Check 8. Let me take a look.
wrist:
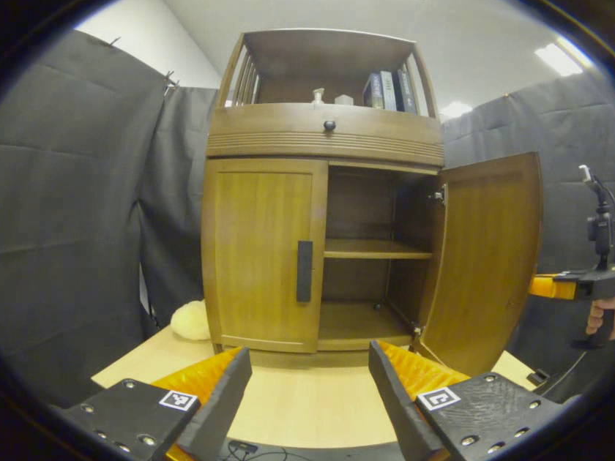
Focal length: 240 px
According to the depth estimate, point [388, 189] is 836 mm from the camera.
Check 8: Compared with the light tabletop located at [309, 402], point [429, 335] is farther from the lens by 65 mm.
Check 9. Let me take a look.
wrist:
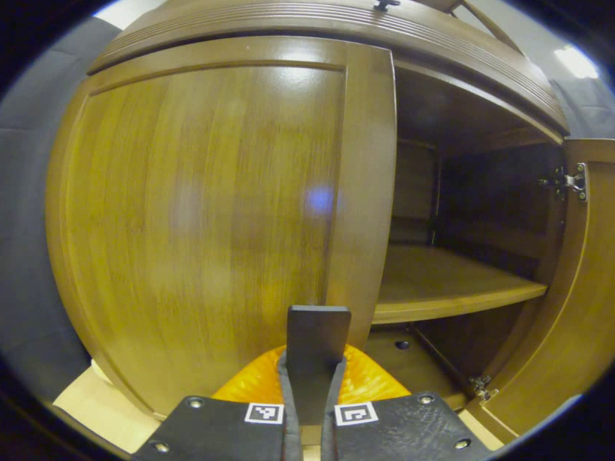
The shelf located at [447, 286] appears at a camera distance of 204 mm.
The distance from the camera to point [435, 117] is 253 mm.
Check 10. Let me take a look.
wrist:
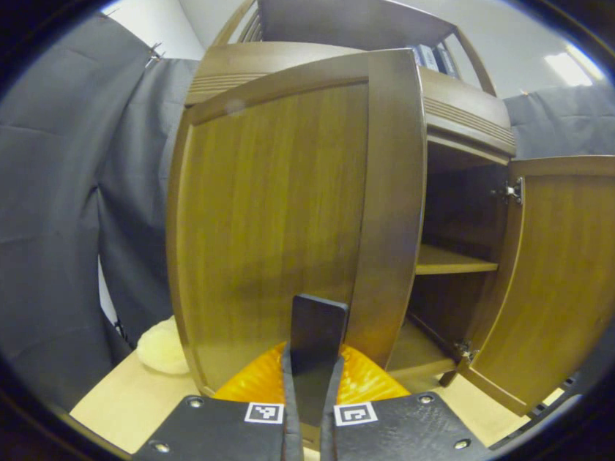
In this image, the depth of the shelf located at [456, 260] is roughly 359 mm.
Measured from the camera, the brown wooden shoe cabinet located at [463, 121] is 281 mm away.
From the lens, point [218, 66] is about 241 mm away.
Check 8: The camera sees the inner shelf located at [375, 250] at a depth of 547 mm.
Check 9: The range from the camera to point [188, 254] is 132 mm.
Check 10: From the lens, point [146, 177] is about 701 mm away.
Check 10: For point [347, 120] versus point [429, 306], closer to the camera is point [347, 120].
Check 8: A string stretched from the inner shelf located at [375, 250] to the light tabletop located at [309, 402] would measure 448 mm.
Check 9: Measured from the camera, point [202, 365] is 147 mm away.
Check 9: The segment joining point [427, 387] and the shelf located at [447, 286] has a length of 310 mm.
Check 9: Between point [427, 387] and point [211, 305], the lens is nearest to point [211, 305].
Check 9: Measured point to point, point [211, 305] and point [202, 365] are 73 mm apart.
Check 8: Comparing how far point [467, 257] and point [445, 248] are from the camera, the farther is point [445, 248].
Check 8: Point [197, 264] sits 1026 mm from the camera.
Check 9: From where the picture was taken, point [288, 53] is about 112 mm away.
